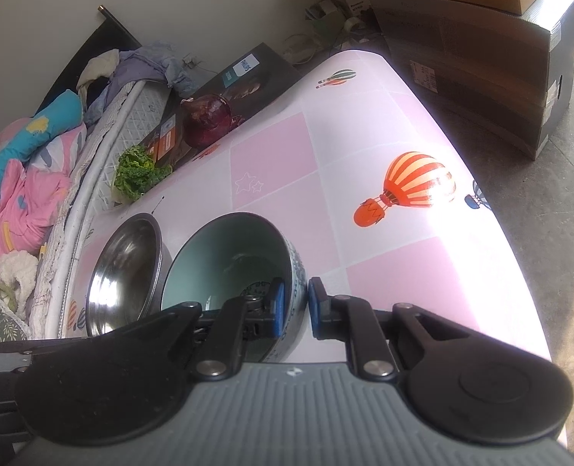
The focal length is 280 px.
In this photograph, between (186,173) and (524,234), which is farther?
(524,234)

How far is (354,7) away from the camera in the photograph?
0.978 m

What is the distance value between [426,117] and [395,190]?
0.126m

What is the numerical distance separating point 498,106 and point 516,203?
0.846 ft

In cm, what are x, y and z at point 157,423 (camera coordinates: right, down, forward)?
(-2.3, 3.4, 3.9)

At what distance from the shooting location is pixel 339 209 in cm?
22.3

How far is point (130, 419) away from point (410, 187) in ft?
0.714

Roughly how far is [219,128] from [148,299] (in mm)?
314

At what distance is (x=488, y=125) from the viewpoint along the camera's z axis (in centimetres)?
63.5

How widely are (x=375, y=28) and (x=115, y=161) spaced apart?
1.178 metres

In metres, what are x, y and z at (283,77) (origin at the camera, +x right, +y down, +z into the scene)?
(-0.008, -0.290, 0.480)

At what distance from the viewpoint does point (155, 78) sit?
114.0cm

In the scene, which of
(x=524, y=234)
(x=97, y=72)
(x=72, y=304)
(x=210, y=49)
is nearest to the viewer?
(x=72, y=304)

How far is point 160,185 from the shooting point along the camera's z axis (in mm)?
433

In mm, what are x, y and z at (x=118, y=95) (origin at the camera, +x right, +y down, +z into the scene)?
(-774, -612, 1025)

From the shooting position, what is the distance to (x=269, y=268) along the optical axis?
0.590ft

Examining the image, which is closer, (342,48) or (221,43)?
(342,48)

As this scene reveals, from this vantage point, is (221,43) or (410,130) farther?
(221,43)

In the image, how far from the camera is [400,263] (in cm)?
17.8

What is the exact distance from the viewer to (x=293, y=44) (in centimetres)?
137.9

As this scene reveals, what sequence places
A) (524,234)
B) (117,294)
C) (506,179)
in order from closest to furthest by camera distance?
(117,294) < (524,234) < (506,179)

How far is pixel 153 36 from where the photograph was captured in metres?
1.229

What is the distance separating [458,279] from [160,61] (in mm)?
1508
